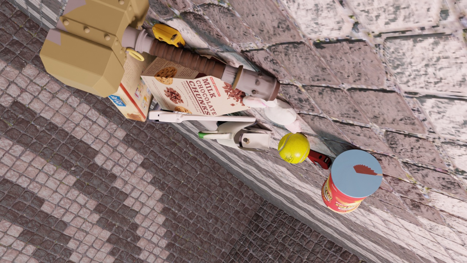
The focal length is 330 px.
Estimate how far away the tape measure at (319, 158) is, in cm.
75.8
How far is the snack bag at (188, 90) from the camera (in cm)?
65.6
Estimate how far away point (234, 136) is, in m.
0.83
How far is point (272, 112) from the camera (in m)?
0.59
